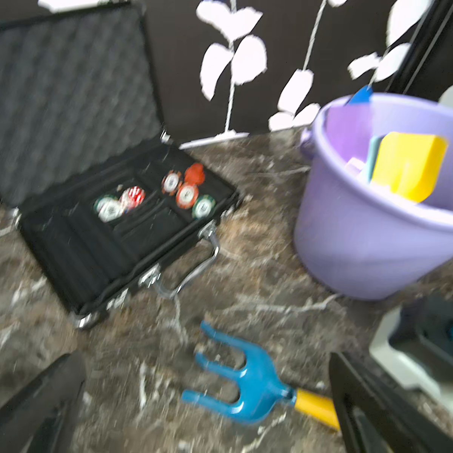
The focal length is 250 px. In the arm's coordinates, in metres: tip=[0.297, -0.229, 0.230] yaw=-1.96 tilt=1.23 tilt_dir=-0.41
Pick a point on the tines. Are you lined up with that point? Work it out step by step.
Tines: at (202, 397)
Spot straight below the gripper: (196, 434)
Error right in the image ≈ 0.005 m
Error up in the image ≈ 0.028 m
Image right, in the arm's axes = (cos(yaw), sin(yaw)) = (cos(-1.96), sin(-1.96)) = (-0.379, -0.925)
Image up, in the arm's axes = (-sin(yaw), cos(yaw)) = (0.925, -0.379)
Move = error right × image right + error up × image up = 0.005 × (-0.379, -0.925) + 0.028 × (0.925, -0.379) = (0.024, -0.015) m
Target = tip + move = (0.297, -0.229) + (0.024, -0.015) = (0.321, -0.244) m
Length of the move = √(0.024² + (-0.015)²) = 0.028 m
Lined up (within 0.02 m)? 0.028 ≥ 0.02, so no
